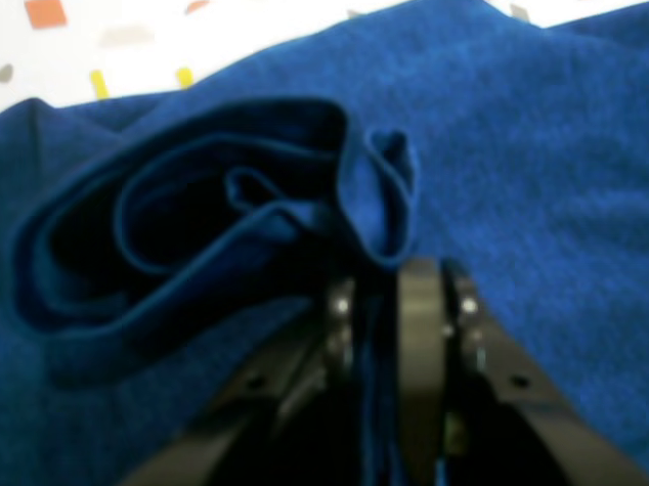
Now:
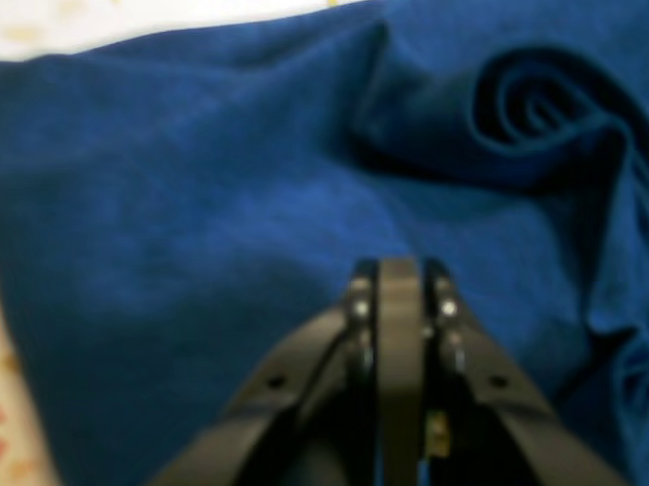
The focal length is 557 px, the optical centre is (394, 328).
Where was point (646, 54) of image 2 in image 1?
[469, 171]
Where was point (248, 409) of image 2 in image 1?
on the gripper
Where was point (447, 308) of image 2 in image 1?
on the gripper
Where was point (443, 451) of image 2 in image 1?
on the gripper
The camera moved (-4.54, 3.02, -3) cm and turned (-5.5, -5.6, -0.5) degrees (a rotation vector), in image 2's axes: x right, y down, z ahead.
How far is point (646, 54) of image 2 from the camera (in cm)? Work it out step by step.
Match in image 1: (469, 171)
Lens distortion: small
Corrected for the turn = (469, 171) rotated by (5.5, 5.6, 0.5) degrees = (531, 109)
Parallax in x = 531 - 646 = -115 px
Pixels from centre = 531 - 394 = 137 px
Depth = (focal length × move right - pixels from centre × move ahead) / parallax = (557 × (-4.54) - 137 × (-3)) / (-115) = (-2528.78 - (-411)) / (-115) = -2117.78 / (-115) = 18.4 cm
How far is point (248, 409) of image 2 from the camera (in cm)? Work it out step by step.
Match in image 1: it moves with the camera, so can't triangulate
Depth by eye ≈ 8.0 cm
